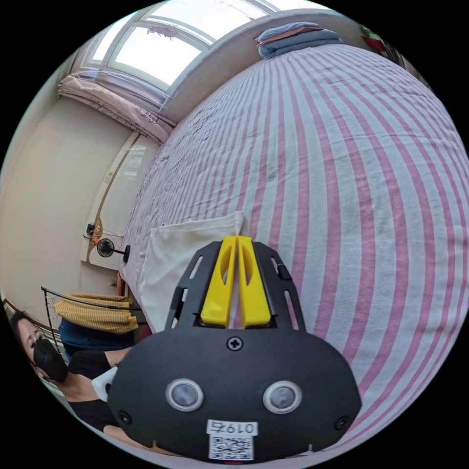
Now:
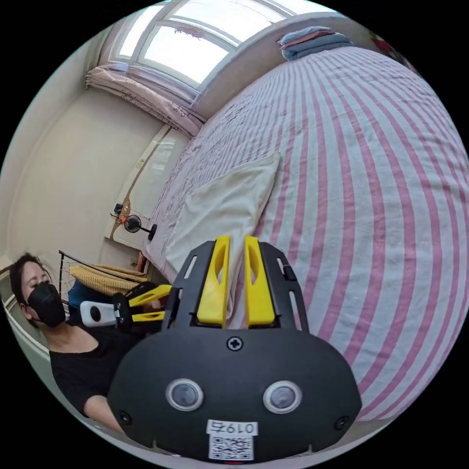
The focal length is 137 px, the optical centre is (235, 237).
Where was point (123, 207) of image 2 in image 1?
[95, 228]
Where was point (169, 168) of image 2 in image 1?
[139, 178]
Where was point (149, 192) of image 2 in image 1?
[120, 208]
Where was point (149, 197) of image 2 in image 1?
[120, 213]
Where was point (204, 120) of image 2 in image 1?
[174, 124]
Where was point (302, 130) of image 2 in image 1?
[276, 173]
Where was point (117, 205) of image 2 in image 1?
[89, 226]
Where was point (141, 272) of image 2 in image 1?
[122, 295]
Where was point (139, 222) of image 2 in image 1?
[112, 246]
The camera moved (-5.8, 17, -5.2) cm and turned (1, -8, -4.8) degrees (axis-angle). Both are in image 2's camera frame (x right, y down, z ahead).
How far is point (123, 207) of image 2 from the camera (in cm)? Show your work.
In image 1: (95, 228)
Lens distortion: too large to triangulate
Depth by eye ≈ 155.7 cm
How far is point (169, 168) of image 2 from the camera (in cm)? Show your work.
In image 1: (139, 178)
Lens distortion: too large to triangulate
Depth by eye ≈ 191.9 cm
